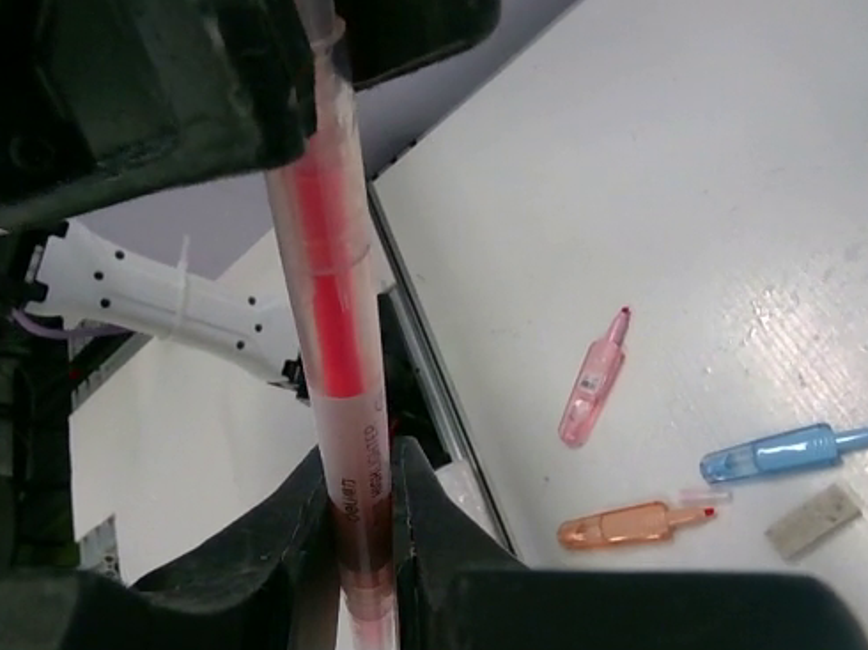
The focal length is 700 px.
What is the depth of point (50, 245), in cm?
44.3
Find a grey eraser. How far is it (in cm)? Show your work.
Location: (799, 532)
Edges: (774, 548), (850, 496)
Size in the image = sqrt((850 - 774)^2 + (548 - 496)^2) = 92 px
Actual size: about 5.5 cm
Depth = focal length * actual size / size in the image = 700 * 5.5 / 92 = 41.8 cm
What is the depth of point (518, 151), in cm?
67.3
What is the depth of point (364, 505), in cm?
11.0
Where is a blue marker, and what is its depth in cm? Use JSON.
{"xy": [803, 448], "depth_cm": 44.0}
